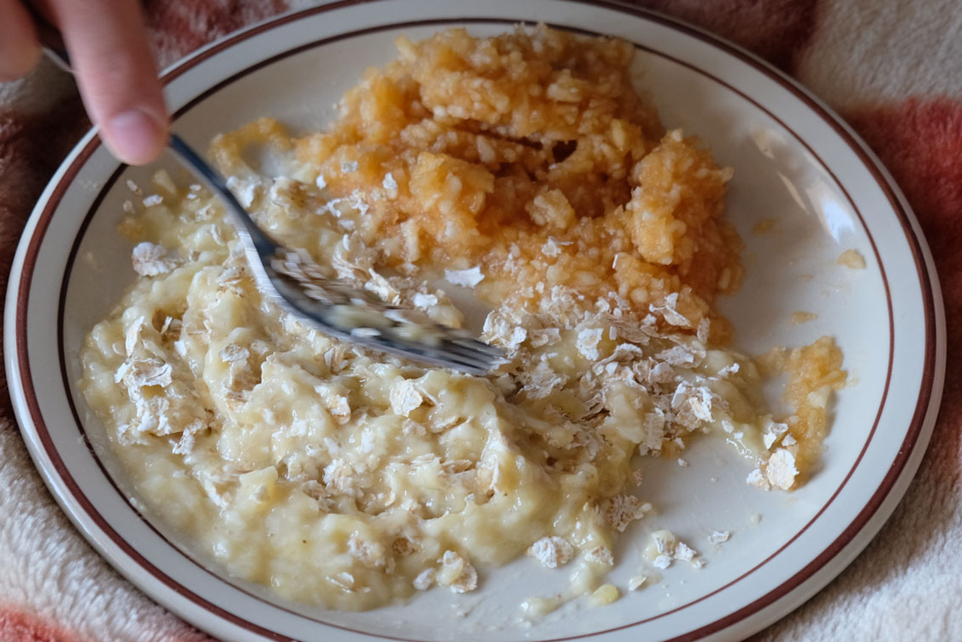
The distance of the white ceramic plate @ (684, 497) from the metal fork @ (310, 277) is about 113 mm.
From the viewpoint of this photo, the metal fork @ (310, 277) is 480 mm away.
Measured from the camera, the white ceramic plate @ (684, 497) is 458 mm away.
